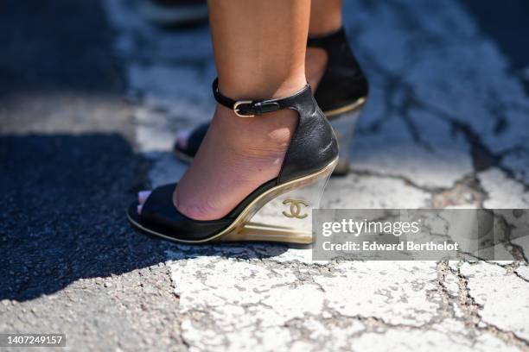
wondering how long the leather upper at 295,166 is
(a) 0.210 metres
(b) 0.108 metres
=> a
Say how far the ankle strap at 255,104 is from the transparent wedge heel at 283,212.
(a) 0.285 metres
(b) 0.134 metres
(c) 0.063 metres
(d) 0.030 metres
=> b
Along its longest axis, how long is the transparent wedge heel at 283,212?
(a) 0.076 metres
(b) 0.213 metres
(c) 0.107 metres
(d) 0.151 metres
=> d
